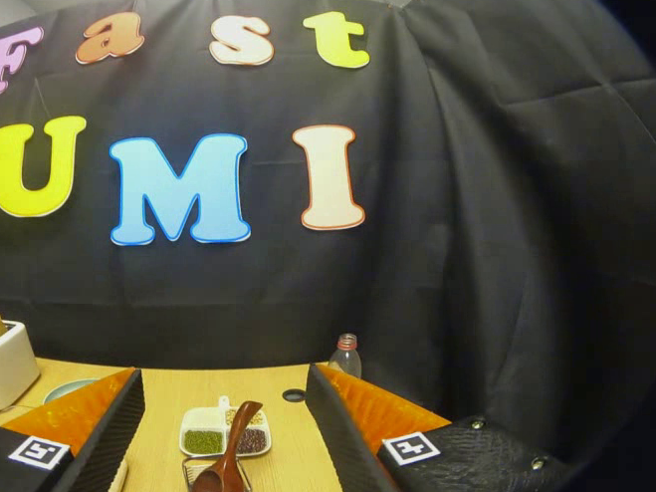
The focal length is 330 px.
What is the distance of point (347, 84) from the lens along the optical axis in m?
0.858

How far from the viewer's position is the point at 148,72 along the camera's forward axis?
0.667 m

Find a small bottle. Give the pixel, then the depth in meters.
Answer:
[345, 355], 0.493 meters

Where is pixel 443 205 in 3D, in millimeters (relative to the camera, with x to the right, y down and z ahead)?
(329, -119, 848)

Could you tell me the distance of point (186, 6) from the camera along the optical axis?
2.282ft

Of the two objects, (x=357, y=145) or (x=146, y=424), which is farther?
(x=357, y=145)

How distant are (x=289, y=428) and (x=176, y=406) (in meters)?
0.235

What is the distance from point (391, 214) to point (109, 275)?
2.528 ft

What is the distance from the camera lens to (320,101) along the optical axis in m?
0.830

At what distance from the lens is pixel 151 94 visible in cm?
67.6

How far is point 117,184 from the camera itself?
659 mm

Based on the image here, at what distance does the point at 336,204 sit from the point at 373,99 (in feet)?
1.308

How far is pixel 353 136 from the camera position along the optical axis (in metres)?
0.852

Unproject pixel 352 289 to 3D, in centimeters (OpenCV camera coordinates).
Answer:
(7.2, 13.2, 87.2)

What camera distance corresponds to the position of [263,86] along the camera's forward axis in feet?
2.557

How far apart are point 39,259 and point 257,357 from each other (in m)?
0.672

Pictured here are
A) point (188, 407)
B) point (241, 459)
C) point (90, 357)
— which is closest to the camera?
point (241, 459)

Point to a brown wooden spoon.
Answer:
[228,456]

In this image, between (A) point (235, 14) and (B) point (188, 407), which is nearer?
(B) point (188, 407)
